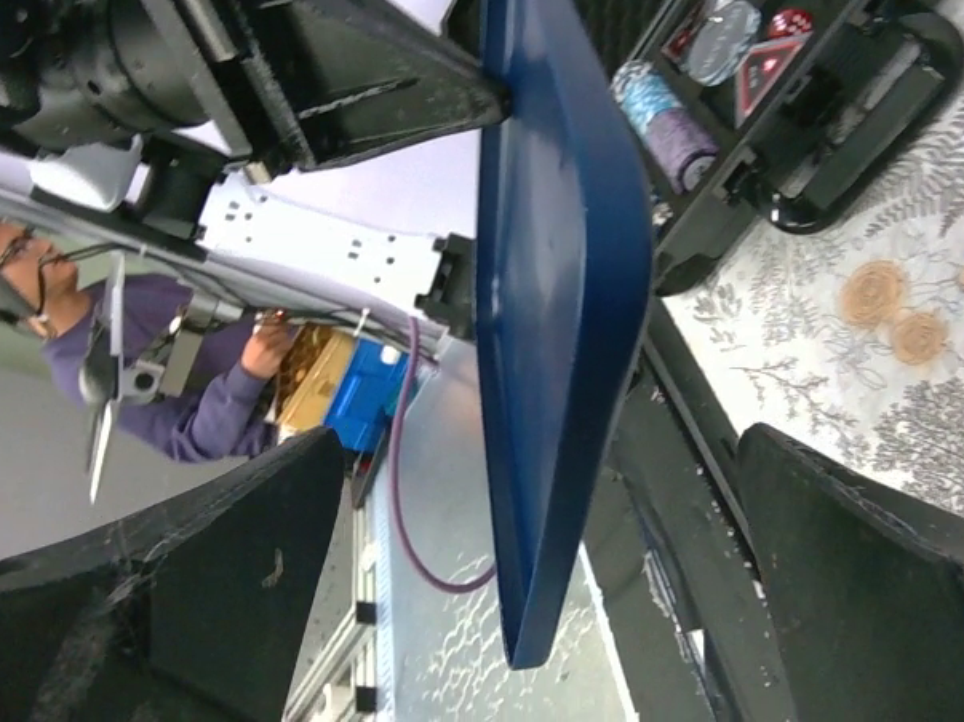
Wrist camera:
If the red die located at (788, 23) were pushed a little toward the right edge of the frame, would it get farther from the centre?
yes
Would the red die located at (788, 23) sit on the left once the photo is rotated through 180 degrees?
yes
